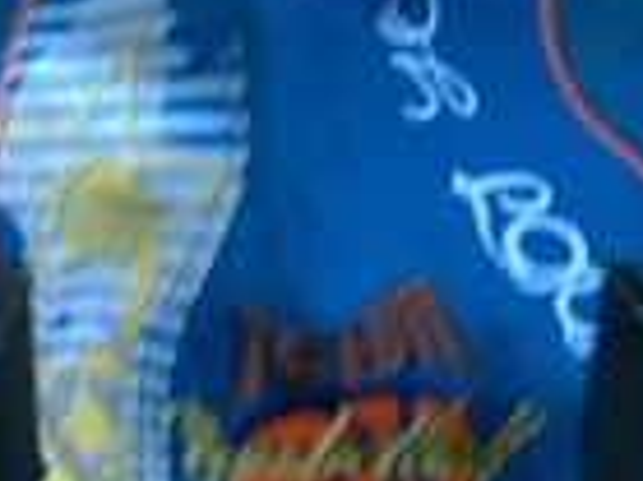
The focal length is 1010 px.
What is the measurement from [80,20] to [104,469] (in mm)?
54

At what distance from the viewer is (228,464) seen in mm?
122

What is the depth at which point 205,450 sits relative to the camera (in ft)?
0.400

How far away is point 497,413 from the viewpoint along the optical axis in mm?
122

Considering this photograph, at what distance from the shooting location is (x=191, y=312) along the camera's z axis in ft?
0.390

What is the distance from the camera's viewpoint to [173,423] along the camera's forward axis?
0.121 metres

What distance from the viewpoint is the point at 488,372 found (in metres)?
0.124

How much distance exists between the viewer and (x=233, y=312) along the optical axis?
0.388 feet

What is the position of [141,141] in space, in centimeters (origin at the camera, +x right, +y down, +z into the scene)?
(-2.2, -1.2, 11.9)

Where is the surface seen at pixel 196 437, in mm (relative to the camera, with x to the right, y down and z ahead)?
(-16, 24, 122)

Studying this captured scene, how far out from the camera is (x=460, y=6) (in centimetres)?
13.5

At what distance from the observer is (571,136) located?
0.443ft

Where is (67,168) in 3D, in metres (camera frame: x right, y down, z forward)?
(-0.032, -0.009, 0.122)
